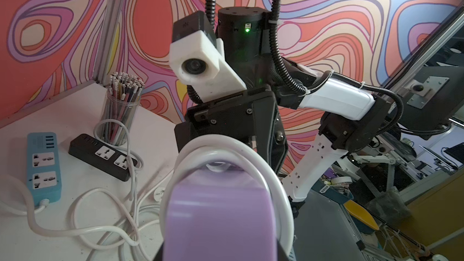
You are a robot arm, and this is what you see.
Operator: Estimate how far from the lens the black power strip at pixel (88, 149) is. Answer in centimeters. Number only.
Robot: 45.7
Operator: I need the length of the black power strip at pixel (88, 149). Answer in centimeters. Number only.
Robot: 15.1
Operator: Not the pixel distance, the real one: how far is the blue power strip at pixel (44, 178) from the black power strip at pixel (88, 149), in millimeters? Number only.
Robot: 104
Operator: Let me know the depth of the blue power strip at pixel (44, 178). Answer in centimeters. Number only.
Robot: 36.3
